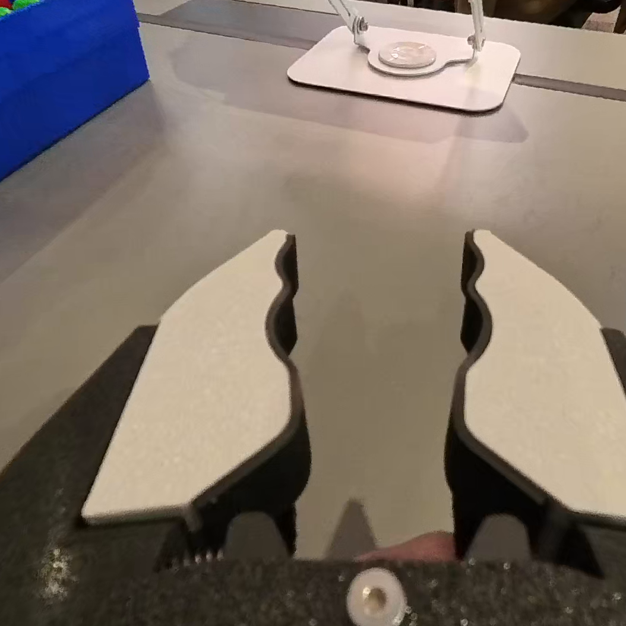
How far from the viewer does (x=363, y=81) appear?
464 mm

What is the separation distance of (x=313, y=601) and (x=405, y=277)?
256 millimetres

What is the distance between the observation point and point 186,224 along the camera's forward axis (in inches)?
13.87

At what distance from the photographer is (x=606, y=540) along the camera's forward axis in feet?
0.186

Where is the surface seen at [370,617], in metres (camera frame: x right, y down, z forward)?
(0.007, 0.033, 0.055)

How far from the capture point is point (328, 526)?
8.37 inches

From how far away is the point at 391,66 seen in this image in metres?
0.471

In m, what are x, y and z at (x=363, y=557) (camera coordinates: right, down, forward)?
(0.023, 0.098, 0.203)

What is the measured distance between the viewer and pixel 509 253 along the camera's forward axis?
108 mm

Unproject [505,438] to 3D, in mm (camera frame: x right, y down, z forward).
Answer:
(29, 18, 69)

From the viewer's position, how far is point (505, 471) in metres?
0.065

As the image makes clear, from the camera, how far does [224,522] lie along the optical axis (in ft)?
0.230

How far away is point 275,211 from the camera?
1.152 feet

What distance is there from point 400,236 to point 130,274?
6.96 inches
